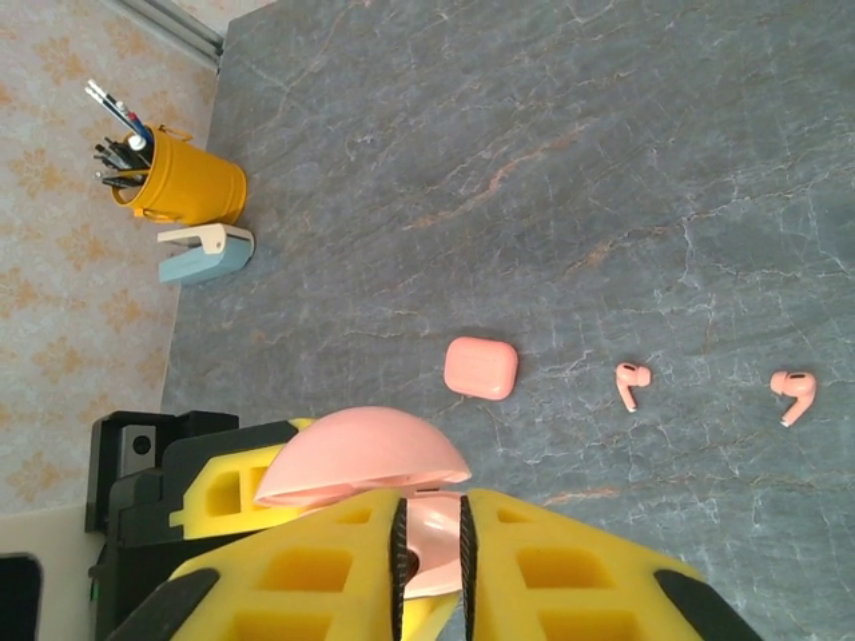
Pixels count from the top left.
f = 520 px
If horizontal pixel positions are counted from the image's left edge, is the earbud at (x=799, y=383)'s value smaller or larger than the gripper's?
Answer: larger
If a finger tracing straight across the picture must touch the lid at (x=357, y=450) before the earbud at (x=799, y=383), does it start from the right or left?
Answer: left
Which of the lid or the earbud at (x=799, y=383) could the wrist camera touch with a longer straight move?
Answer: the earbud
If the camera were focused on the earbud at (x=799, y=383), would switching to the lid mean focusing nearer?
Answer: yes
